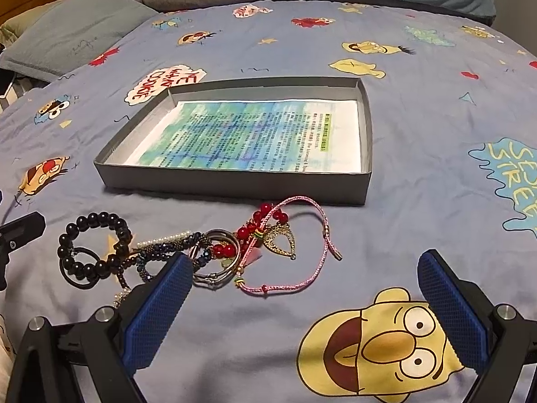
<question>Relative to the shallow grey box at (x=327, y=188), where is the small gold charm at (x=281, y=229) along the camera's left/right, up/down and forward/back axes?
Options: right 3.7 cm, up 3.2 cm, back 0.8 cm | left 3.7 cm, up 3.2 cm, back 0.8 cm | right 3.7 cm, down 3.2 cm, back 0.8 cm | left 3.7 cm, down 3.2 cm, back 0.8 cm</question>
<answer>left 3.7 cm, down 3.2 cm, back 0.8 cm</answer>
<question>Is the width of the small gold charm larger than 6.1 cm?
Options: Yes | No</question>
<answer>No</answer>
